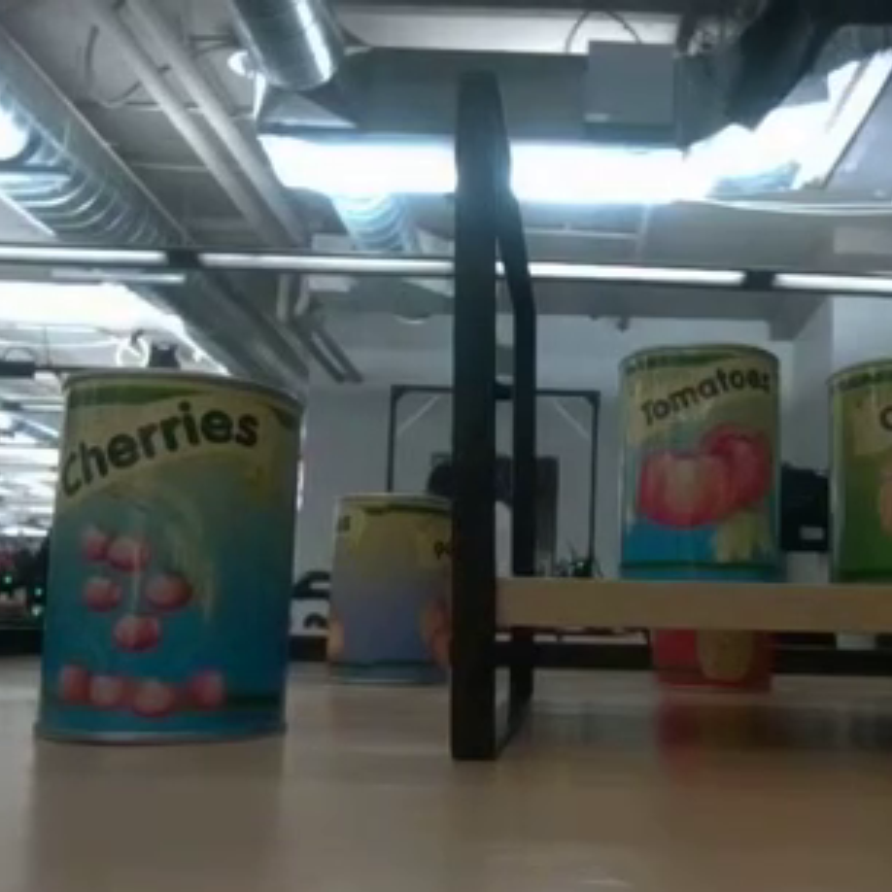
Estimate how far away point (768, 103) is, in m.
0.36
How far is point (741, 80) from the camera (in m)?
0.36
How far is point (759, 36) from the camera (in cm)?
34.6
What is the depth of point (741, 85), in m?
0.36
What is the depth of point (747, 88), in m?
0.36
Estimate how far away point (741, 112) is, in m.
0.37
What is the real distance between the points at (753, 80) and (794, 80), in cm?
3.3
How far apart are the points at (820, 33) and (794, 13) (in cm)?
3.9
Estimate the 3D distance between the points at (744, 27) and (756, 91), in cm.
2.3
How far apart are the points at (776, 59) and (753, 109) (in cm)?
2.3
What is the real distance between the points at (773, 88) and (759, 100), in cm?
0.9
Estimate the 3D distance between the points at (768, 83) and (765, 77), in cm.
0.2
